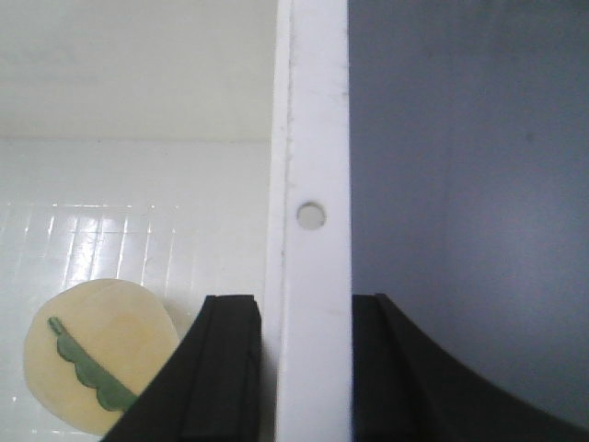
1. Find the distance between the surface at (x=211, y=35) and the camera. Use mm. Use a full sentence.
The camera is separated from the surface at (x=211, y=35) by 235 mm.
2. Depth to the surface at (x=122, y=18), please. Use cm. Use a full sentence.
The camera sees the surface at (x=122, y=18) at a depth of 23.5 cm.
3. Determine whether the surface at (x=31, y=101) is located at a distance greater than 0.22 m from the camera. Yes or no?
Yes
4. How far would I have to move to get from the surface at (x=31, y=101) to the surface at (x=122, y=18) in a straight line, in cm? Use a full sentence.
The straight-line distance between the surface at (x=31, y=101) and the surface at (x=122, y=18) is 12.7 cm.
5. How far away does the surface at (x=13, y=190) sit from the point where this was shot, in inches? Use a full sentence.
The surface at (x=13, y=190) lies at roughly 14.1 in from the camera.
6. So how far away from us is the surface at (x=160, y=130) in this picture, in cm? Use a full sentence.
From the lens, the surface at (x=160, y=130) is about 33.2 cm away.
